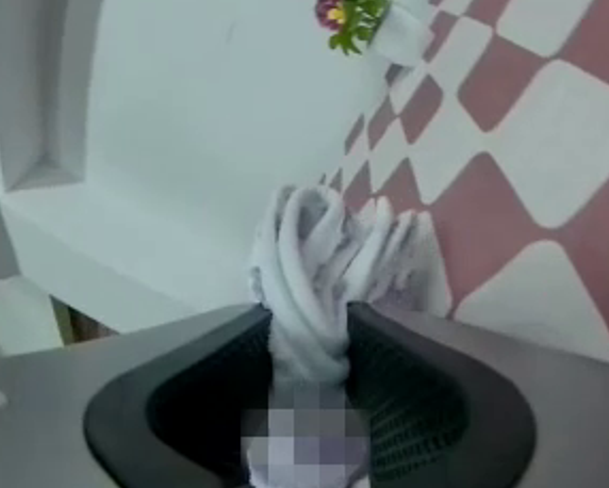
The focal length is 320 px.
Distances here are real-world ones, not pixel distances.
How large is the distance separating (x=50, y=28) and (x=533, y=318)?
89.4 centimetres

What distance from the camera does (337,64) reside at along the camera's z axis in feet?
1.653

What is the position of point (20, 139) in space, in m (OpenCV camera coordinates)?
(-0.768, -0.226, 0.665)

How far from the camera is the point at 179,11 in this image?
0.456m

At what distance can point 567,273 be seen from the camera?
0.122 metres

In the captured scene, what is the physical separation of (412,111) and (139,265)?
733mm

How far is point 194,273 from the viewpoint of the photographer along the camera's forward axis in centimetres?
84.3

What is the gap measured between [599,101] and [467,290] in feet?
0.409

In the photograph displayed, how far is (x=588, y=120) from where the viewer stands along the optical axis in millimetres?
122

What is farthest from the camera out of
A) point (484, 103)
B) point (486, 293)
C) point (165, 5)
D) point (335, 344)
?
point (165, 5)

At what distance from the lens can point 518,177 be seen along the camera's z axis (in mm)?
161

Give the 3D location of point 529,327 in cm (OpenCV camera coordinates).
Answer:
(10.0, 4.3, 13.3)

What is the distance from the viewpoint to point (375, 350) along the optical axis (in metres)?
0.106

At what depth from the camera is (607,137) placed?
0.364 ft

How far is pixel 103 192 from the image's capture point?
816 mm

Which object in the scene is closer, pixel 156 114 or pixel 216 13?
pixel 216 13

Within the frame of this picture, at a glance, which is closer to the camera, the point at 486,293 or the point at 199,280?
the point at 486,293

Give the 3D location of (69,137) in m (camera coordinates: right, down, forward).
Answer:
(-0.618, -0.240, 0.695)

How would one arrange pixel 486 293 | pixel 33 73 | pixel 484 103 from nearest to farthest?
pixel 486 293 → pixel 484 103 → pixel 33 73

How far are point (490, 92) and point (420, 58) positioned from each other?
17.9 cm

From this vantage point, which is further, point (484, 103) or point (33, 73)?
point (33, 73)

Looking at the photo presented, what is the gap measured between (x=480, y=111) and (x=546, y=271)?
0.137m

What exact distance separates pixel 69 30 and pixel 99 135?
0.259 metres
